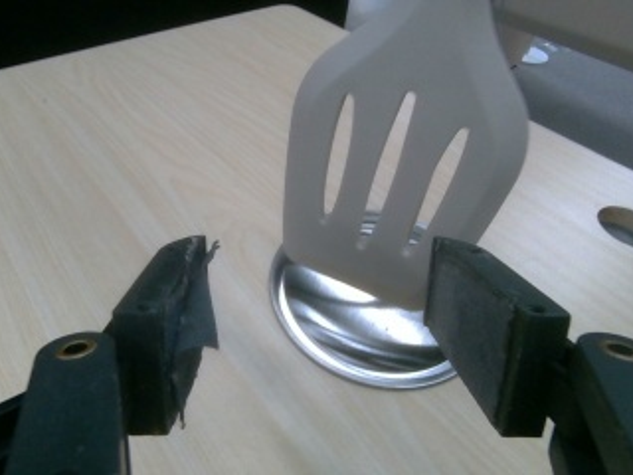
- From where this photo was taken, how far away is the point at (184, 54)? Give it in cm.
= 50.0
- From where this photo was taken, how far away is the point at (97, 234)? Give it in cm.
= 30.1
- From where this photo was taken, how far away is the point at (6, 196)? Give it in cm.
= 31.5
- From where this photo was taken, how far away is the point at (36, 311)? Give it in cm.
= 25.5
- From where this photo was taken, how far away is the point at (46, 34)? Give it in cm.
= 60.7
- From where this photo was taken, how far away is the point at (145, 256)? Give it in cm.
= 29.4
